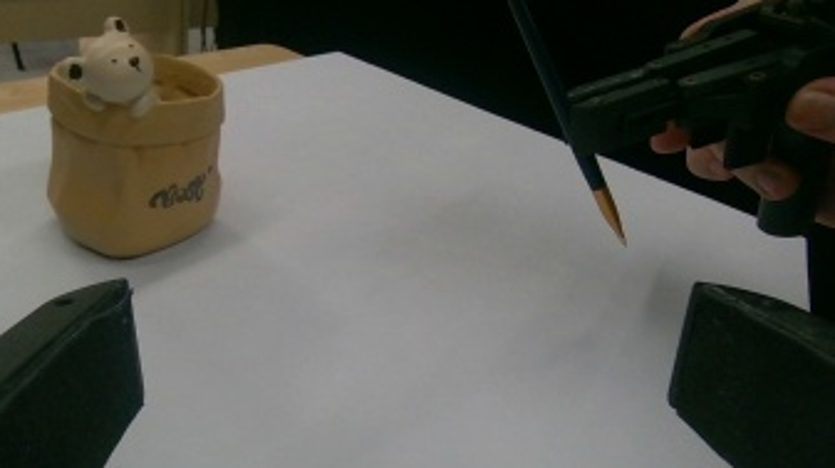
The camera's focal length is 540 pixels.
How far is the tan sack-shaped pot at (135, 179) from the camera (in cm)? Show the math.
Real span: about 7.4 cm
Opposite edges: (53, 156), (216, 156)
Span in pixels = 216 - 53 = 163 px
Depth = focal length * real span / span in pixels = 540 * 7.4 / 163 = 24.5 cm
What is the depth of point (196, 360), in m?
0.224
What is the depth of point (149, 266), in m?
0.265
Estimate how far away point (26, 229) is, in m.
0.268
